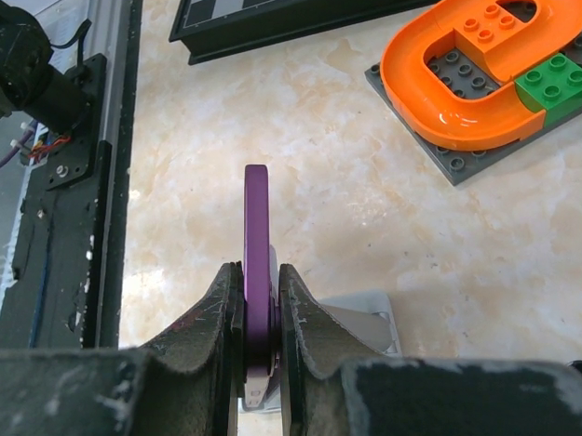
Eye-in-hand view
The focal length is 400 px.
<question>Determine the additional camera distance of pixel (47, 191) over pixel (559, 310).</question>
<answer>The gap is 220 mm.</answer>
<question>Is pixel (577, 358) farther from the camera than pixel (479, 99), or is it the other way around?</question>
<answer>Probably pixel (479, 99).</answer>
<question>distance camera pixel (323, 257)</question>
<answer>Depth: 299 mm.</answer>
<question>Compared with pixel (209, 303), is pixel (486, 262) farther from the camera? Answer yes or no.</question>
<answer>Yes</answer>
